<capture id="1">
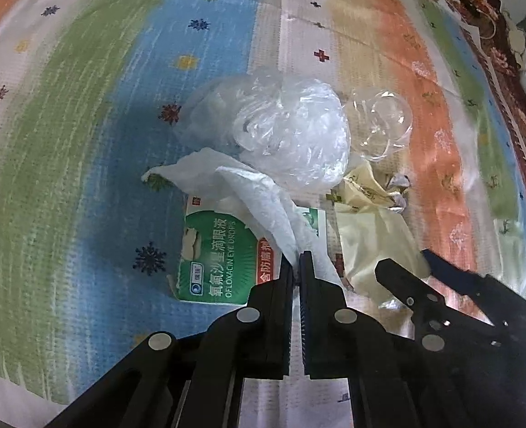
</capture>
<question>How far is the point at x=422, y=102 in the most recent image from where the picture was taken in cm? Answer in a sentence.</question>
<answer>The point at x=422, y=102 in the most recent image is at a depth of 32.7cm.</answer>
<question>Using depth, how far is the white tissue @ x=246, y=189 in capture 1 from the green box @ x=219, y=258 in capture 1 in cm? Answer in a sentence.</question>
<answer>In the real scene, the white tissue @ x=246, y=189 in capture 1 and the green box @ x=219, y=258 in capture 1 are separated by 4.9cm, point to point.</answer>
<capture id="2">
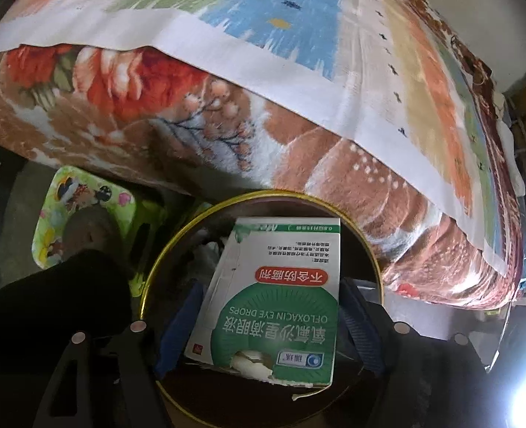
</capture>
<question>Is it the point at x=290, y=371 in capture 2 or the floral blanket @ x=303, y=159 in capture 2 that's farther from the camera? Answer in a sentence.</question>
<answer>From the camera's viewpoint, the farther of the point at x=290, y=371 in capture 2 and the floral blanket @ x=303, y=159 in capture 2 is the floral blanket @ x=303, y=159 in capture 2.</answer>
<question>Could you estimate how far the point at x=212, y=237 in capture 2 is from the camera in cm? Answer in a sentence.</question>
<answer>The picture puts the point at x=212, y=237 in capture 2 at a depth of 18.0cm.</answer>
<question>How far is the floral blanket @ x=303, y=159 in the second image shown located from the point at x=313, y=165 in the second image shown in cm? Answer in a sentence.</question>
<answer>Going straight from the floral blanket @ x=303, y=159 in the second image shown to the point at x=313, y=165 in the second image shown covers 0.9cm.</answer>
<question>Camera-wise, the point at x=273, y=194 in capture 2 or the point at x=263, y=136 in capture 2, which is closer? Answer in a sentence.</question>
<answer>Checking the point at x=273, y=194 in capture 2 against the point at x=263, y=136 in capture 2, the one with less depth is the point at x=263, y=136 in capture 2.</answer>
